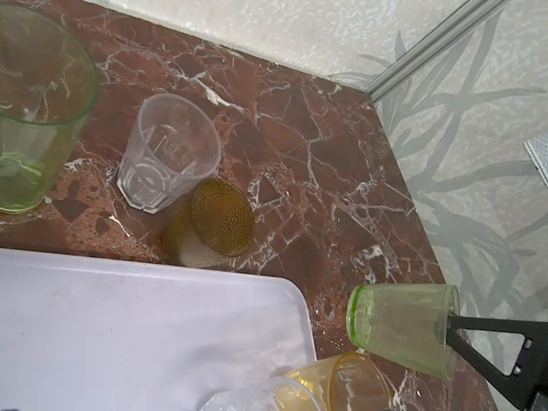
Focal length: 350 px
Let me know the depth of the surface at x=195, y=83. (Unit: cm) Number only.
Answer:
49.2
Tell which is farther away: the surface at x=494, y=239 or the surface at x=50, y=6.
Answer:
surface at x=494, y=239
Is the separation between the surface at x=57, y=182 and the camera under 60 centimetres? True or false?
Answer:
True.
which one closer to camera, the surface at x=295, y=166 or the surface at x=156, y=361?
Answer:
surface at x=156, y=361
How far do you reckon the surface at x=494, y=239 is from the surface at x=195, y=83 (cm)? Number only.
Answer:
58.9
Tell me if the surface at x=413, y=163 is beyond 60 centimetres from the camera. True or false?
Answer:
True.
Judging from the image, how far is the surface at x=413, y=163 from the surface at x=156, y=361 (cm)? Number only.
Answer:
69.1
